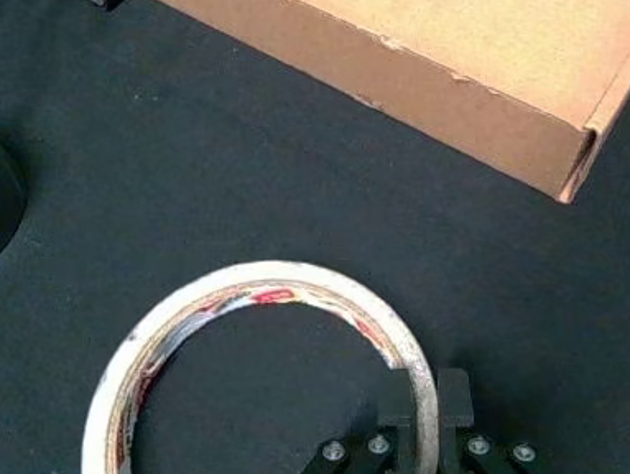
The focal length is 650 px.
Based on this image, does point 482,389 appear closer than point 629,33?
Yes

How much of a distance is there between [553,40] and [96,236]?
0.593 feet

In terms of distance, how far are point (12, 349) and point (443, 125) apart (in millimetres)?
150

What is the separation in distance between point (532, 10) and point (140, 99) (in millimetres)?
157

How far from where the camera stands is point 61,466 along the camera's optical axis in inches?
7.45

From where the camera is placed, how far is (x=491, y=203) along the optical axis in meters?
0.210

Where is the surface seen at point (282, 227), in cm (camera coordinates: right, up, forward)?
(-1.0, 0.3, 21.5)

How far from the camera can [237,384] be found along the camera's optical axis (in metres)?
0.193

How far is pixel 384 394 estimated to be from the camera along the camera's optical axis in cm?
16.8

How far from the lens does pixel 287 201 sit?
0.721ft

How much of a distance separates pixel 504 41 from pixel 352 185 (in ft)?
0.283

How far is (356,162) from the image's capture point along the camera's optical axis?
0.734 ft

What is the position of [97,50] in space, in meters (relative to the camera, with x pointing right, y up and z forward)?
(-0.085, 0.074, 0.262)

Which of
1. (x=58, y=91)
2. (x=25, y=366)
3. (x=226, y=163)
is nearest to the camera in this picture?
(x=25, y=366)

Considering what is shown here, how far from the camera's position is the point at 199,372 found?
197 mm

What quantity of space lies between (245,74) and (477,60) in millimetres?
89

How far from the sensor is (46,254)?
221 mm

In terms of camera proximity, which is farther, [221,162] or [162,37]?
[162,37]

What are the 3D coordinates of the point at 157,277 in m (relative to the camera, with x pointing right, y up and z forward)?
(-0.049, -0.012, 0.212)

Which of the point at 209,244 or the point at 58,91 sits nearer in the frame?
the point at 209,244

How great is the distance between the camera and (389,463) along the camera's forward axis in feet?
0.506

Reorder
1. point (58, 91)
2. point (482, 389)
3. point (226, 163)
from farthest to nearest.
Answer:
point (58, 91) > point (226, 163) > point (482, 389)

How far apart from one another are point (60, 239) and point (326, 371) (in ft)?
0.325
